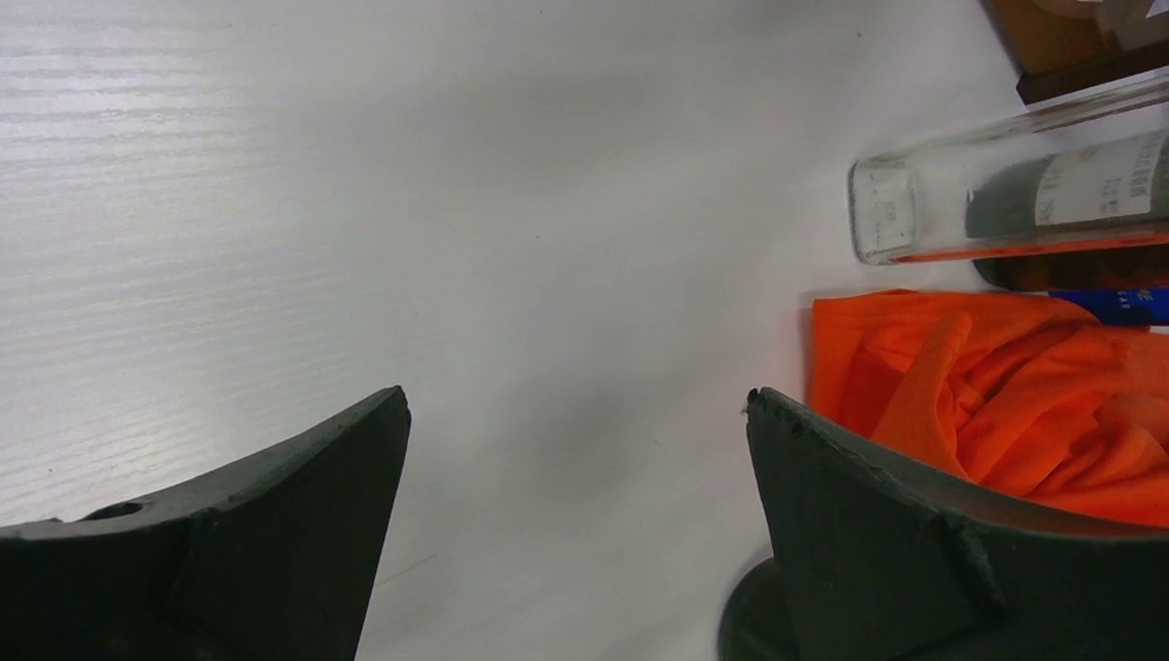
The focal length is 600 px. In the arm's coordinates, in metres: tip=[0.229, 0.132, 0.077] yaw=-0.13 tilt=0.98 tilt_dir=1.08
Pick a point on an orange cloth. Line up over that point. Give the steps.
Orange cloth: pixel (1012, 391)
Where the gripper would land: (486, 379)
Offset right in the image ≈ 0.256 m
Offset up in the image ≈ -0.011 m
Image right, in the arm's axes = (cos(yaw), sin(yaw)) = (cos(-0.13), sin(-0.13)) = (0.992, -0.130)
Image up, in the arm's axes = (-sin(yaw), cos(yaw)) = (0.130, 0.992)
Move = offset right × image right + offset up × image up = 0.256 × (0.992, -0.130) + (-0.011) × (0.130, 0.992) = (0.253, -0.044) m
Target = tip + move = (0.229, 0.132) + (0.253, -0.044) = (0.482, 0.088) m
Distance to move = √(0.253² + (-0.044)²) = 0.257 m
Lined up to begin with (within 0.02 m)? 0.257 ≥ 0.02, so no
